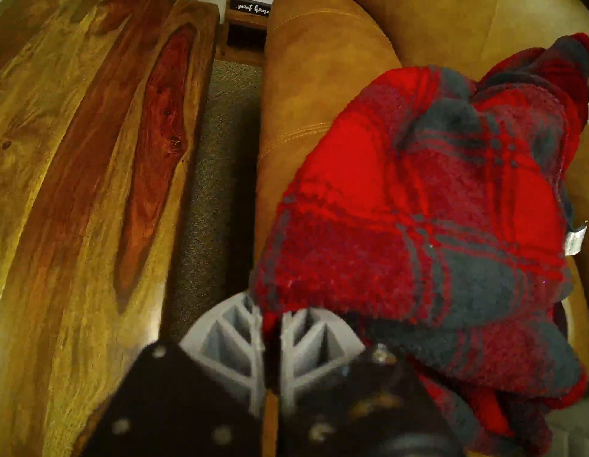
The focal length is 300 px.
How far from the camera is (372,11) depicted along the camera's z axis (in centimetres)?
50.6

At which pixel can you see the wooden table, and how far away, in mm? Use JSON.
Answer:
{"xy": [33, 188], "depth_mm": 365}

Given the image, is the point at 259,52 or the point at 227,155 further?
the point at 259,52

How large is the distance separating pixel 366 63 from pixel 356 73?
3.5cm

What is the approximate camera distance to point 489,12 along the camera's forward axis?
1.508ft

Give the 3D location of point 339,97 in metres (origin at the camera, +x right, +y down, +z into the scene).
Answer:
(0.058, -0.161, 0.354)

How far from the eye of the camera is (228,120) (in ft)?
3.941

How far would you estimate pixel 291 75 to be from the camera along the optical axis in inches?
15.55

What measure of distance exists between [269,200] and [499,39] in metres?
0.564

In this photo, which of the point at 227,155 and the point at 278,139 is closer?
the point at 278,139

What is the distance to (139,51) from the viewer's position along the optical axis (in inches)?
21.78

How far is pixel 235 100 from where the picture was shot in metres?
1.266

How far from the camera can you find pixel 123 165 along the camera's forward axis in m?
0.429

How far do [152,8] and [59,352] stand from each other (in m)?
0.796

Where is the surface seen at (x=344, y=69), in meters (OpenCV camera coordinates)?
(0.070, -0.213, 0.381)

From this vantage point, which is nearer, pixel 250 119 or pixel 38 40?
pixel 38 40

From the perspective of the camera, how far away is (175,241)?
1.345 feet

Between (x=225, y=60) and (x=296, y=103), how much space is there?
1244mm
